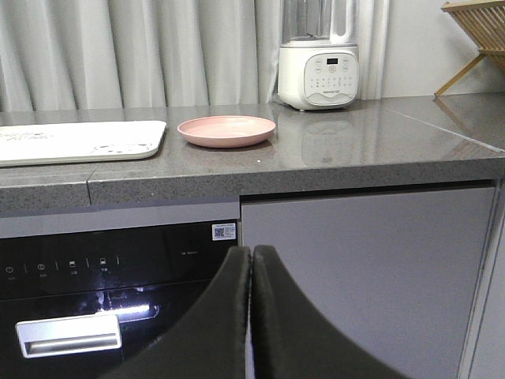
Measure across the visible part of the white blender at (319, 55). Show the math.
Physical size ≈ 20.8 cm
Opposite edges: (279, 55), (357, 55)
Apparent size = 357 - 279 = 78 px
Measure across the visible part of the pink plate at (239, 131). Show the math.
Physical size ≈ 19.0 cm
Opposite edges: (179, 131), (273, 131)
Apparent size = 273 - 179 = 94 px
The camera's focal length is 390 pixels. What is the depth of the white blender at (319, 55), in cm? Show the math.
Distance from the camera = focal length × physical size / apparent size = 390 × 20.8 / 78 = 104.0 cm
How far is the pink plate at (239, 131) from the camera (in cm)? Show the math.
Distance from the camera = focal length × physical size / apparent size = 390 × 19.0 / 94 = 78.8 cm
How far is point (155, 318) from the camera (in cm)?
69.6
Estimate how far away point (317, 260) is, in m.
0.695
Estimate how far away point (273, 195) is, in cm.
65.0
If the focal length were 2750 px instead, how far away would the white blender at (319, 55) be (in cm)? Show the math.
Distance from the camera = focal length × physical size / apparent size = 2750 × 20.8 / 78 = 733.3 cm
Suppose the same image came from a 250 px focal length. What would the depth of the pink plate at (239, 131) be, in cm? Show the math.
Distance from the camera = focal length × physical size / apparent size = 250 × 19.0 / 94 = 50.5 cm
